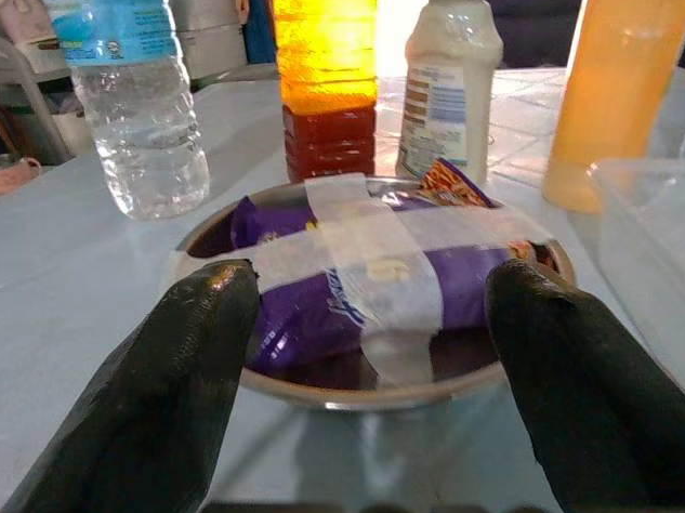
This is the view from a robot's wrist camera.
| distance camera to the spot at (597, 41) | 24.3cm. |
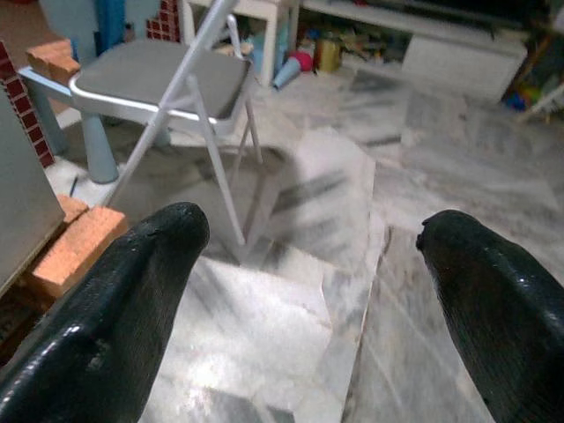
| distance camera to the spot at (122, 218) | 80.1cm. |
